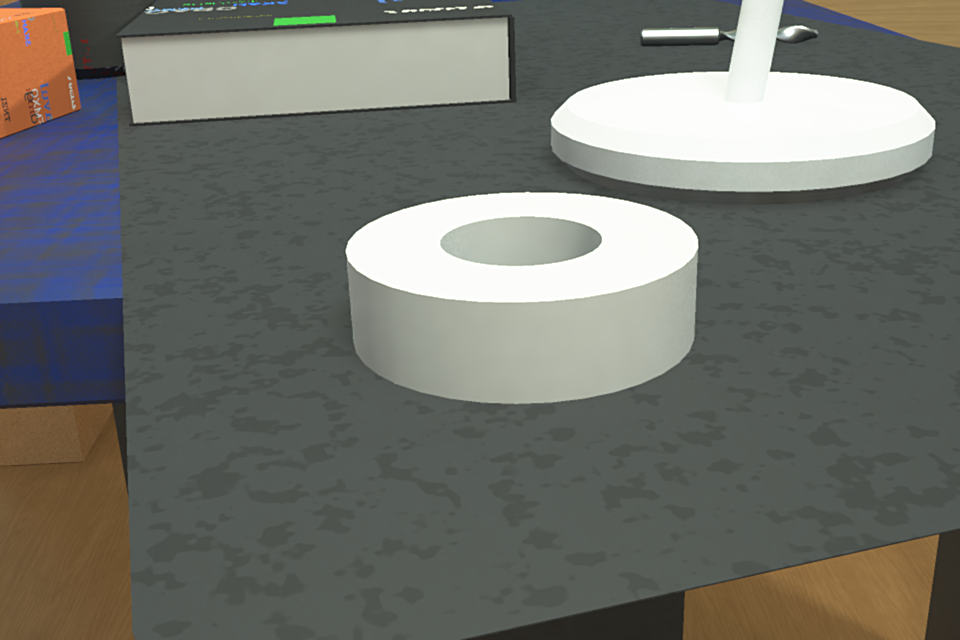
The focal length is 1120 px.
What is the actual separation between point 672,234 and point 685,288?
0.058 feet

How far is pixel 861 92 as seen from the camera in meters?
0.350

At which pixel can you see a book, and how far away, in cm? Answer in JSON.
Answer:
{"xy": [314, 58], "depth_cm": 43.1}

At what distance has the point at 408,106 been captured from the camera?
44.2 centimetres

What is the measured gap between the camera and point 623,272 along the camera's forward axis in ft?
0.657

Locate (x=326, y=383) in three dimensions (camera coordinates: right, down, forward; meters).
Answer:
(-0.028, 0.012, 0.206)

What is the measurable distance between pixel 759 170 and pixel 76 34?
359 millimetres

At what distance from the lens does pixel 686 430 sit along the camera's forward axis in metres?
0.184

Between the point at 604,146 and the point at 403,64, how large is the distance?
0.148 metres

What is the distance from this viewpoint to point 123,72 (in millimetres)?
540

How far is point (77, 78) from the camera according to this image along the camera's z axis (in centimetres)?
53.5

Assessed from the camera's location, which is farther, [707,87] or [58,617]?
[58,617]

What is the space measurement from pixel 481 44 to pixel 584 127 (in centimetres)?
12.8

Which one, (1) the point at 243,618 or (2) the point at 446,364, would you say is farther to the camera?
(2) the point at 446,364

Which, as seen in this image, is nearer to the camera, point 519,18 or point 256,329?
point 256,329

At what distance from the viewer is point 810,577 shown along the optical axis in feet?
5.044

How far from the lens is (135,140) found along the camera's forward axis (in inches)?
15.98

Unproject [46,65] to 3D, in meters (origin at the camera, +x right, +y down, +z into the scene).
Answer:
(-0.170, -0.100, 0.440)
